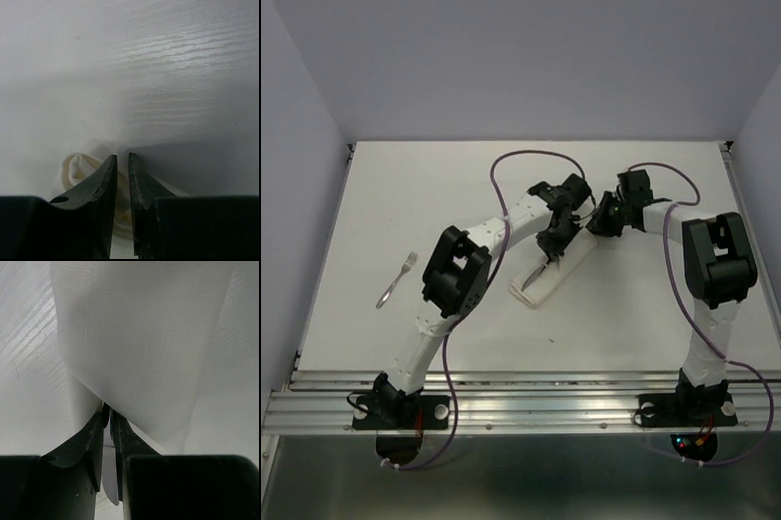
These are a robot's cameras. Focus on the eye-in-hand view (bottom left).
[request] Is the spot at pixel [7, 341] nearer to the point the photo was taken from than the spot at pixel [24, 492]?
[reply] No
[request] How far is the spot at pixel [7, 341] away from the spot at pixel [237, 393]? [inches] No need to be exact. Leave out the unit.
[reply] 7
[request] What is the depth value of the spot at pixel [21, 436]? [inches] No need to be exact. Leave out the unit.
[reply] 7
[request] Measure the spot at pixel [17, 427] to the spot at pixel [24, 492], straight line. [inches] No need to be exact. Leave out the unit.
[reply] 6
[request] how far the spot at pixel [21, 436] from the spot at pixel [34, 416]
[inches] No need to be exact. Leave out the unit.
[reply] 1
[request] What's the distance from my viewpoint to the spot at pixel [97, 510]? [inches] No need to be exact. Leave out the unit.
[reply] 4
[request] Estimate the camera's range to the spot at pixel [237, 393]. [inches] No need to be exact. Leave out the unit.
[reply] 6
